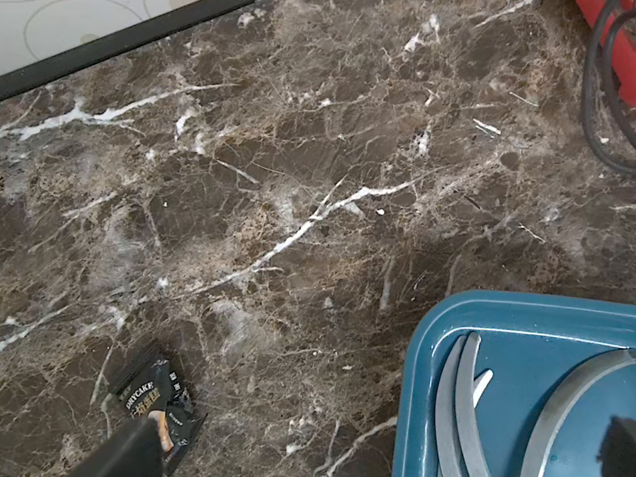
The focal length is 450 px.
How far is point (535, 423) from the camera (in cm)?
33.8
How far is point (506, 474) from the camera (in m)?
0.336
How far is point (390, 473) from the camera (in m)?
0.341
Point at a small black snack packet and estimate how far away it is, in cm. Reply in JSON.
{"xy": [150, 390], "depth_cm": 33.3}
